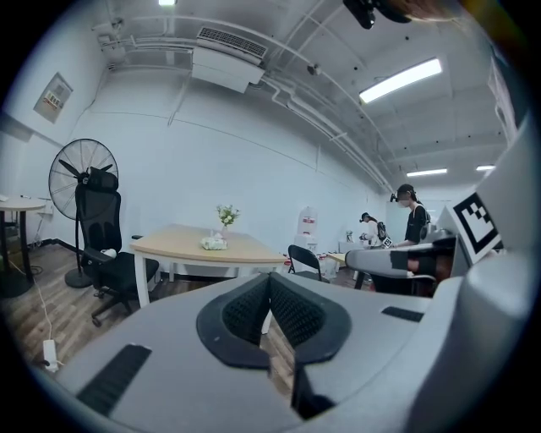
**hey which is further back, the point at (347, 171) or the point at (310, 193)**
The point at (347, 171).

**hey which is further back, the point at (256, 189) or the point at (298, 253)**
The point at (256, 189).

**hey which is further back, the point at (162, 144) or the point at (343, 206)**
The point at (343, 206).

